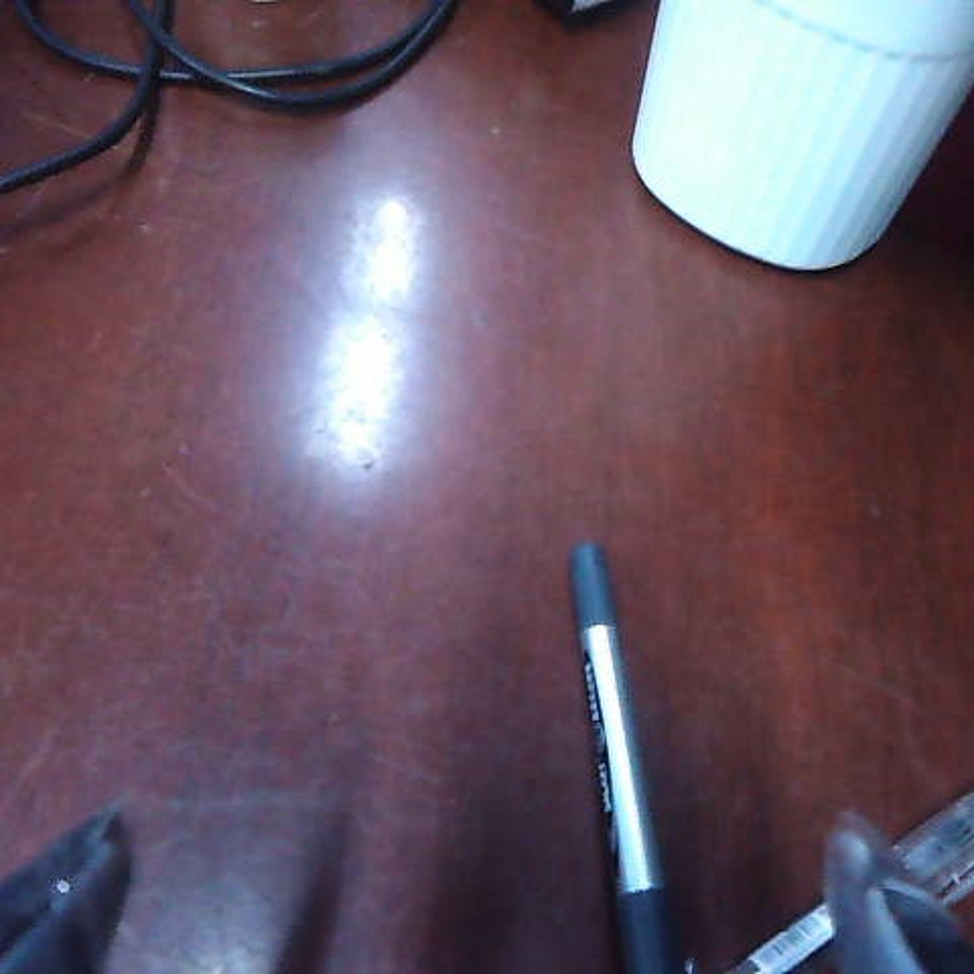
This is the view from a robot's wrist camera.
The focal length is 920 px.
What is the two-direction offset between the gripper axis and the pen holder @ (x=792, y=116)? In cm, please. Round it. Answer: 6 centimeters right; 5 centimeters up
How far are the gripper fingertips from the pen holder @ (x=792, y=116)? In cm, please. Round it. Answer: 20 centimeters
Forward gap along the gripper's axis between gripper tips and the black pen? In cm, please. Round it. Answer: 5 centimeters
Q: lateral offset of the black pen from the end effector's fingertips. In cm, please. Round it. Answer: 2 centimeters right
